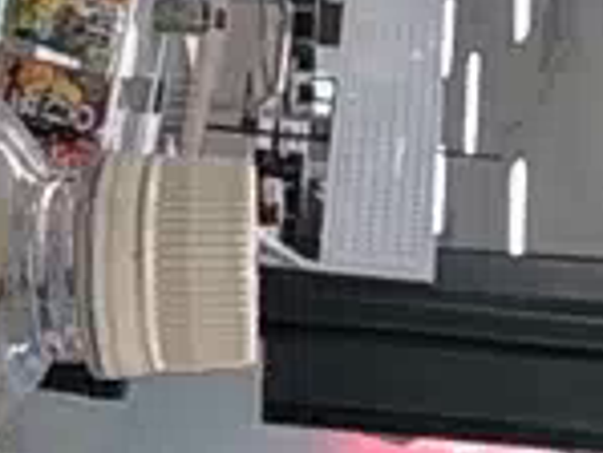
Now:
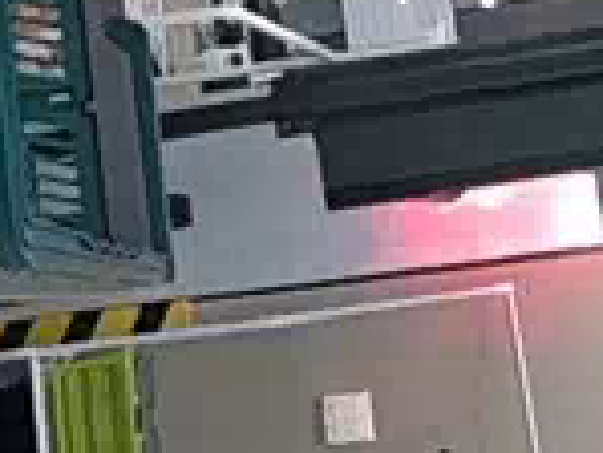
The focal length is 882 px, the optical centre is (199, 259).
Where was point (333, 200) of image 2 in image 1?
[271, 411]
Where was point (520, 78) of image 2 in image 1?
[490, 335]
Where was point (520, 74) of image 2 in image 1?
[490, 331]
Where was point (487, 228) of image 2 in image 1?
out of view
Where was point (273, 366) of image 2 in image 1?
out of view
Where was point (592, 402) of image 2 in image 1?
out of view
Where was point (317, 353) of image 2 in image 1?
out of view
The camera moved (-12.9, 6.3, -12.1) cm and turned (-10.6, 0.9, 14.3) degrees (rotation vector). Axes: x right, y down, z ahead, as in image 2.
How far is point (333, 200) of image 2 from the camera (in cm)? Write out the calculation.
Same point in image 1: (271, 411)
Lens distortion: small
With the camera's turn undone = (271, 411) rotated by (10.6, -0.9, -14.3) degrees = (271, 228)
Disparity in x = 271 - 333 = -62 px
Pixels from centre = 271 - 199 = 72 px
Depth = (focal length * move right - pixels from centre * move ahead) / disparity = (882 * (-12.9) - 72 * (-12.1)) / (-62) = (-11377.8 - (-871.2)) / (-62) = -10506.6 / (-62) = 169.5 cm
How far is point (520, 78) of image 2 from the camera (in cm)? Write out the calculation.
Same point in image 1: (490, 335)
Lens distortion: small
With the camera's turn undone = (490, 335) rotated by (10.6, -0.9, -14.3) degrees = (467, 100)
Disparity in x = 467 - 520 = -53 px
Pixels from centre = 467 - 199 = 268 px
Depth = (focal length * move right - pixels from centre * move ahead) / disparity = (882 * (-12.9) - 268 * (-12.1)) / (-53) = (-11377.8 - (-3242.8)) / (-53) = -8135 / (-53) = 153.5 cm
